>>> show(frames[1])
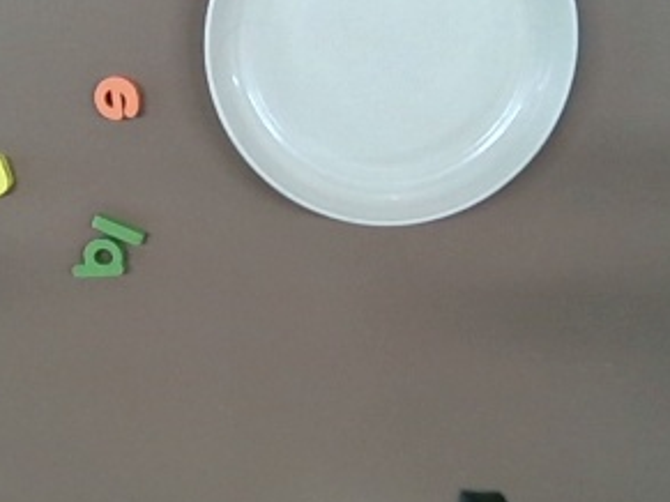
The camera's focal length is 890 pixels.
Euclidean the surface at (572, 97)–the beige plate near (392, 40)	10.5 centimeters
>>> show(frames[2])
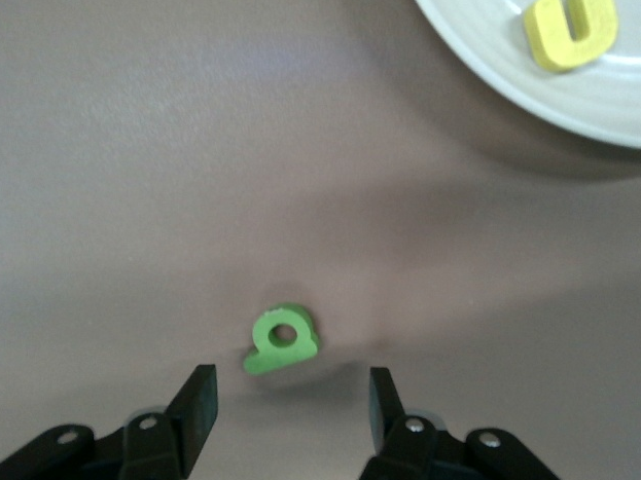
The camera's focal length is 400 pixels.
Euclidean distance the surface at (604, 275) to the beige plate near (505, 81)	8.8 centimeters
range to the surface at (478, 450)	10.0 centimeters
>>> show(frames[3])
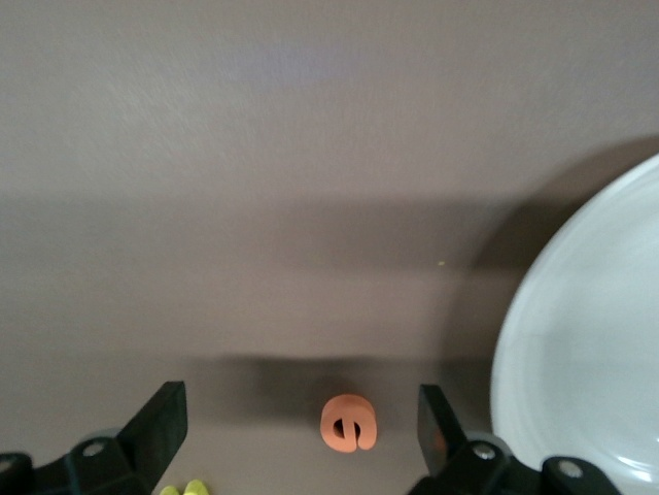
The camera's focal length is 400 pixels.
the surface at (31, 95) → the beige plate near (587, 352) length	25.9 centimeters
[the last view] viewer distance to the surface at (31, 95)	16.2 centimeters
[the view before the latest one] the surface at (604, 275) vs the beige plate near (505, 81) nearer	The beige plate near (505, 81)
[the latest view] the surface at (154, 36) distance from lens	15.6 centimeters
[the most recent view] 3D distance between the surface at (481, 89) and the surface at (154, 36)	13.1 centimeters
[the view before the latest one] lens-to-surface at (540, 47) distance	12.5 centimeters
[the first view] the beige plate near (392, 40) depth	49.2 centimeters
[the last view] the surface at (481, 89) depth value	15.6 centimeters
